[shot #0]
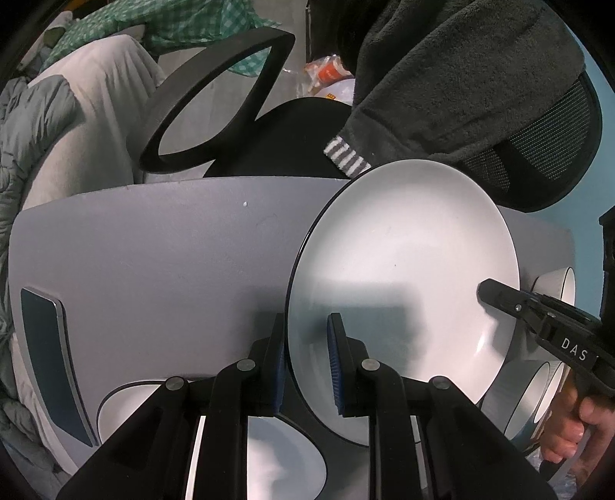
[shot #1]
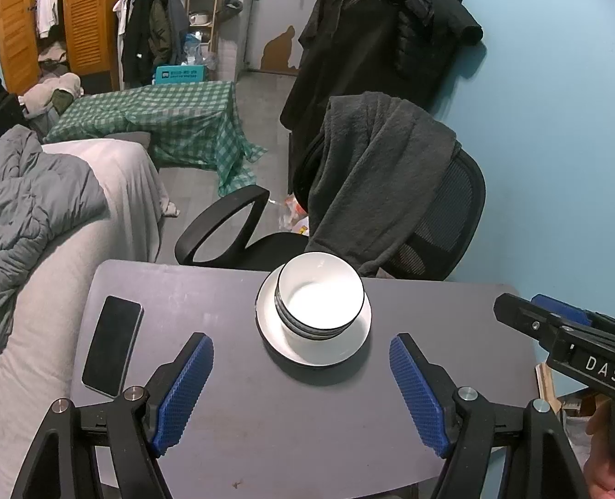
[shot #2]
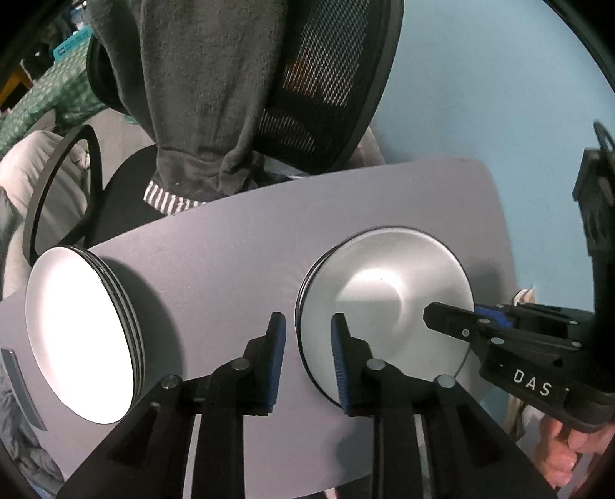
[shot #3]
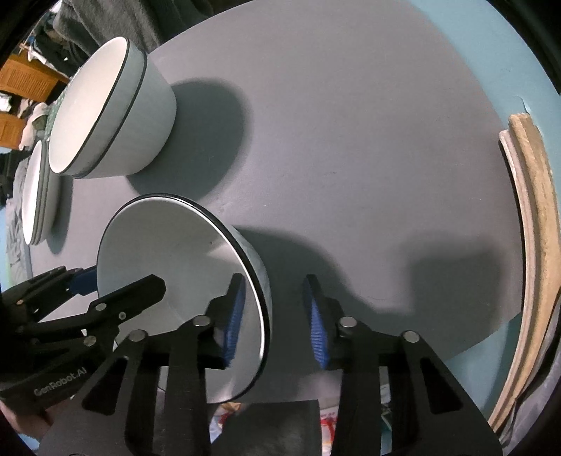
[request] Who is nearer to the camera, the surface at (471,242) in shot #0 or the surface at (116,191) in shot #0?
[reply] The surface at (116,191) in shot #0.
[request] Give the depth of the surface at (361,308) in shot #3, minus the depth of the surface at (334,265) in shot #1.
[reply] -24.3 centimetres.
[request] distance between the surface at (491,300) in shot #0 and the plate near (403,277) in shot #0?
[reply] 7.5 centimetres.
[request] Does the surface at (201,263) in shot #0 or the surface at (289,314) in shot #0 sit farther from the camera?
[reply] The surface at (201,263) in shot #0.
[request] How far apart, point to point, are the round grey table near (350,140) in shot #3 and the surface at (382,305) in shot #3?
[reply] 11.0 centimetres.
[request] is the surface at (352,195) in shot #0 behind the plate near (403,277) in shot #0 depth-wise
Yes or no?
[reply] No.
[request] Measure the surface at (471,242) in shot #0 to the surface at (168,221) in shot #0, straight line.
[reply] 20.9 centimetres.
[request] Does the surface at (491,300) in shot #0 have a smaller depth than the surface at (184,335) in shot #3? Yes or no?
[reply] No.
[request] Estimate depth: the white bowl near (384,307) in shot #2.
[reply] 18.7 centimetres.
